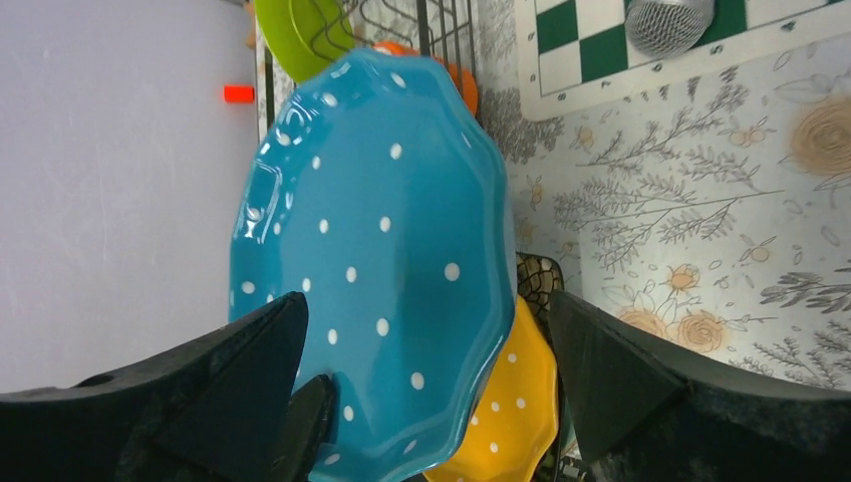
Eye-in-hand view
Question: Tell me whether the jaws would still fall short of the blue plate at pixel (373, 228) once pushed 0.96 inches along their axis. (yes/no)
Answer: Yes.

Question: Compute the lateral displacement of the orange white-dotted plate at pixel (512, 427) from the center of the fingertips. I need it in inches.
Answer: Right: 2.7 inches.

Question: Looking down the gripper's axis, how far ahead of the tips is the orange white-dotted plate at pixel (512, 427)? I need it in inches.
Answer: ~1.3 inches.

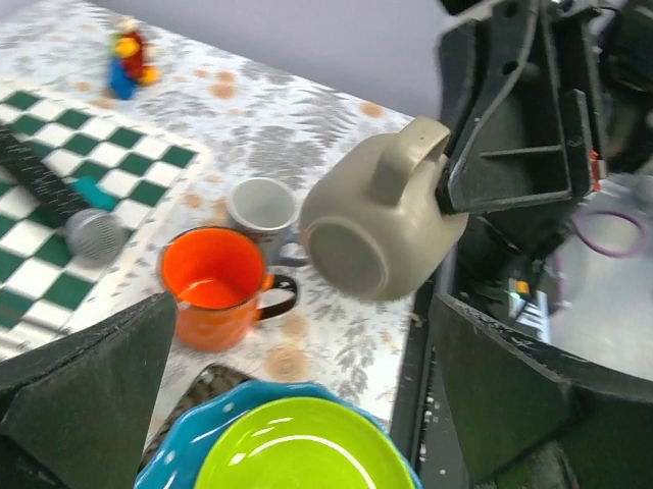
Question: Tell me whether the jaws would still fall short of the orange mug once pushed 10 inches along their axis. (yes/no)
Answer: No.

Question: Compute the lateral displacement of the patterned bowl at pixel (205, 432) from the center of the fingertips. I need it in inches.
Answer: Left: 2.7 inches.

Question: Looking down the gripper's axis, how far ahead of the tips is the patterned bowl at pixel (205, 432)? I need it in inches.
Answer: ~0.6 inches.

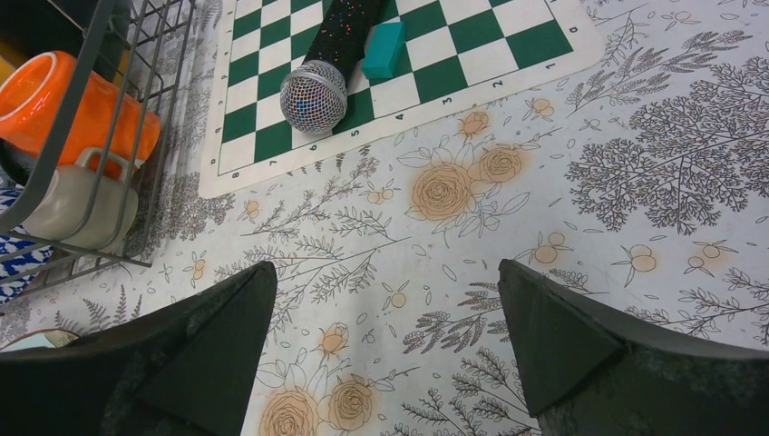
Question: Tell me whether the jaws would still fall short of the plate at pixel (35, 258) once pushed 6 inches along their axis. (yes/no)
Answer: No.

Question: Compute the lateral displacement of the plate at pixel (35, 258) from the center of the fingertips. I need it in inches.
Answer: Left: 11.8 inches.

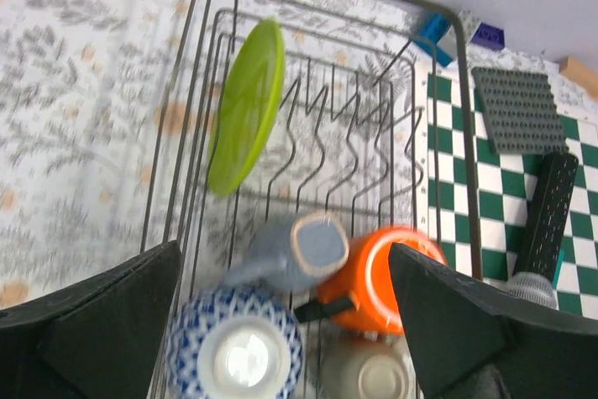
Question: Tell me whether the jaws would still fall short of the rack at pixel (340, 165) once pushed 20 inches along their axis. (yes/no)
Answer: No.

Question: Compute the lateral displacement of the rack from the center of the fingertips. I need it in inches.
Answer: Right: 2.5 inches.

